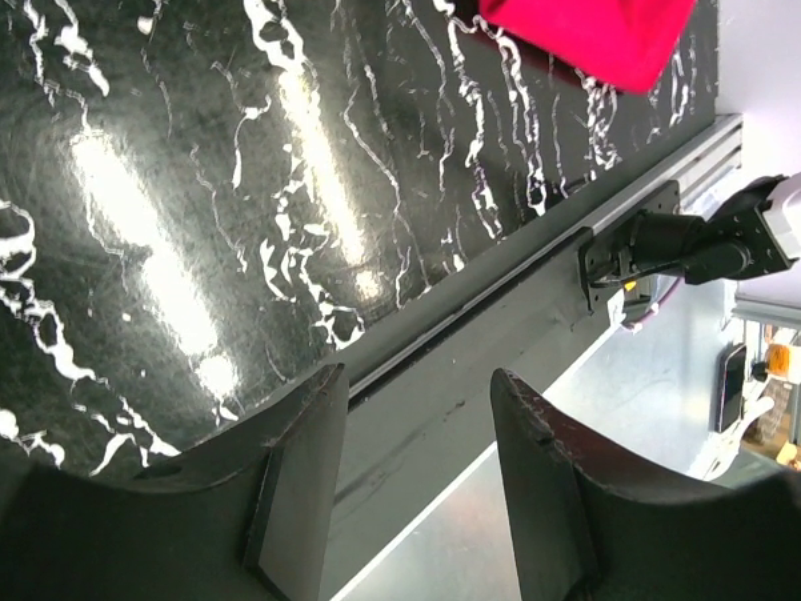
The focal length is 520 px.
The side of the gripper that the red cloth @ (617,32) is on is the right.
The forward distance from the fingertips along the gripper's axis to the red cloth @ (617,32) is 355 millimetres.
